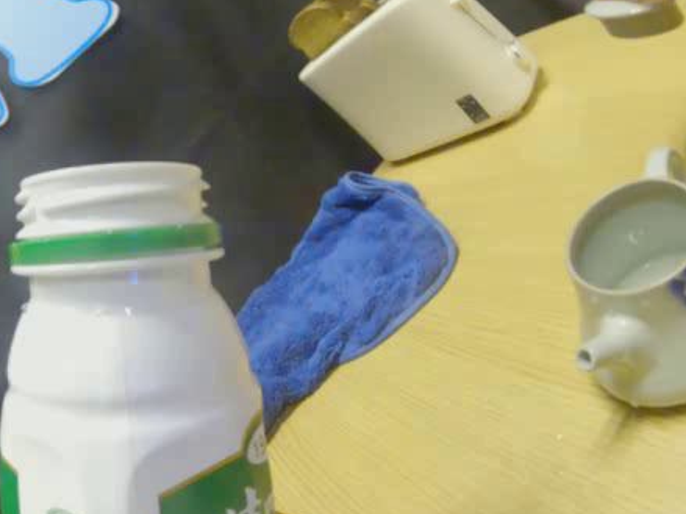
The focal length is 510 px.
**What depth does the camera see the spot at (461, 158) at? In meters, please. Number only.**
0.562

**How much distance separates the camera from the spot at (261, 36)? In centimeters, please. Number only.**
60.1

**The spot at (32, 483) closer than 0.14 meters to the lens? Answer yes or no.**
Yes.

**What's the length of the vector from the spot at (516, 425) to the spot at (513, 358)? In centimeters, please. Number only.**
5.3

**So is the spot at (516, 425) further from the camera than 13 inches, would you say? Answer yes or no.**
No.

